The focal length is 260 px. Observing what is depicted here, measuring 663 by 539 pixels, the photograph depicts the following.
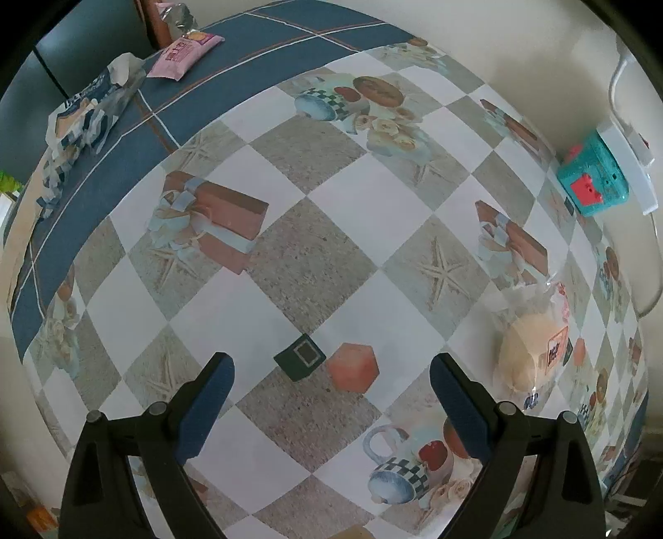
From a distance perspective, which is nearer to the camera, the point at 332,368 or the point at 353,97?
the point at 332,368

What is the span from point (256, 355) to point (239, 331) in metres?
0.017

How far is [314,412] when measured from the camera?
0.138 meters

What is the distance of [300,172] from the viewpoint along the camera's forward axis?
16.4cm

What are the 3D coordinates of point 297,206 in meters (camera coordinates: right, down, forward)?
(-0.021, -0.051, 0.159)

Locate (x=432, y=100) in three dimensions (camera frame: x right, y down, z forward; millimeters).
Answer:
(103, -187, 193)

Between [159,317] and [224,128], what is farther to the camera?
[224,128]

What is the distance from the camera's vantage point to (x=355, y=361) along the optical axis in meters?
0.145

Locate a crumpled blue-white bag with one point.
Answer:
(87,111)

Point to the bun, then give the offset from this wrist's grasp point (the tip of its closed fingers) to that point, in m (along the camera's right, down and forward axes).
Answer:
(531, 357), offset (0.125, 0.010, -0.013)

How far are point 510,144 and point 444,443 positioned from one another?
29.6cm

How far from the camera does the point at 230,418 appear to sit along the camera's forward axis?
0.132 m

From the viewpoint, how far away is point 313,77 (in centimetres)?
18.5

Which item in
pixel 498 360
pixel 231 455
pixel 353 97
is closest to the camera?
pixel 231 455

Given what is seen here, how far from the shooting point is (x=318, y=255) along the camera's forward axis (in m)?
0.154

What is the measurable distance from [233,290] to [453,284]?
14.2 cm

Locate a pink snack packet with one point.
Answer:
[186,50]

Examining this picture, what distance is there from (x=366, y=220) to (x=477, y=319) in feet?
0.341

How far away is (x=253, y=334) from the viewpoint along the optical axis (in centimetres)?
14.3

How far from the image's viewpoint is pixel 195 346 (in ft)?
0.453
